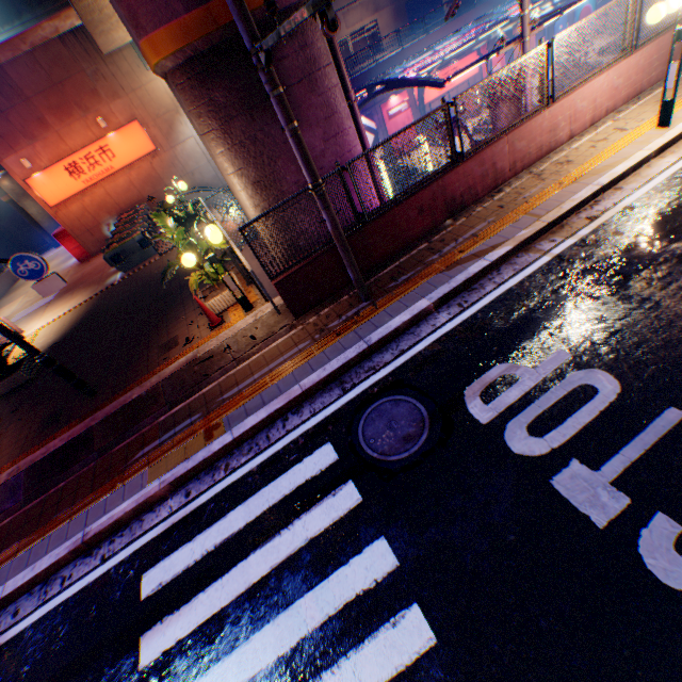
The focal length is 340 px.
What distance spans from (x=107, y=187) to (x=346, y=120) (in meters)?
18.8

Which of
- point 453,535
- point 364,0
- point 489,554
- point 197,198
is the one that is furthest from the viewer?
point 364,0

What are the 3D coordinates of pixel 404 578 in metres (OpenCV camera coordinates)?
(0.66, 2.48, 3.56)

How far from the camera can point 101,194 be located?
19812 mm

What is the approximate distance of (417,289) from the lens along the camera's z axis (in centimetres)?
656

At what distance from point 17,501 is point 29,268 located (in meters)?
4.54

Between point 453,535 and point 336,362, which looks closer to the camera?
point 453,535

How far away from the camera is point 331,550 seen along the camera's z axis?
4.03 m

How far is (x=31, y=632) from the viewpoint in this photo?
482 cm

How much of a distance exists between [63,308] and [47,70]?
12019mm

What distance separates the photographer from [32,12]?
10.9m

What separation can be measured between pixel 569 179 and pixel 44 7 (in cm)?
1656

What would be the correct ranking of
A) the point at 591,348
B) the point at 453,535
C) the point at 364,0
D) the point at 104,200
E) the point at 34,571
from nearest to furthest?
the point at 453,535 → the point at 591,348 → the point at 34,571 → the point at 104,200 → the point at 364,0

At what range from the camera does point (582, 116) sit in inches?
318

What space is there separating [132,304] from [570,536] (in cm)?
1327

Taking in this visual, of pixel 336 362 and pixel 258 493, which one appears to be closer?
pixel 258 493

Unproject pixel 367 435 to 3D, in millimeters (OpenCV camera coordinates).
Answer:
(379, 1370, 4953)

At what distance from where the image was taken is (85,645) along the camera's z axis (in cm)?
438

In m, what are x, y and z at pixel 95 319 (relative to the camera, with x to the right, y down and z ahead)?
(-8.94, -0.80, 12.41)

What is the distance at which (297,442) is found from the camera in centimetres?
535

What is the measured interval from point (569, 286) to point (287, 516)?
550cm

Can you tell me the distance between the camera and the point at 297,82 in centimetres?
676

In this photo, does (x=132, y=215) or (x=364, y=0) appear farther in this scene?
(x=364, y=0)
